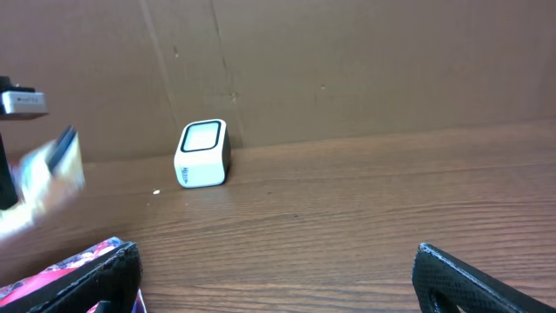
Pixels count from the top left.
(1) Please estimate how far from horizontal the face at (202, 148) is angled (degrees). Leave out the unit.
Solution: 20
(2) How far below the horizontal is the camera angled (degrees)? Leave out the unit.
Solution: 26
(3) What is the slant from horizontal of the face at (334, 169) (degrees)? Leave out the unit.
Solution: 0
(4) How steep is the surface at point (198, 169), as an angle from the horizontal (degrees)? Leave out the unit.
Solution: 89
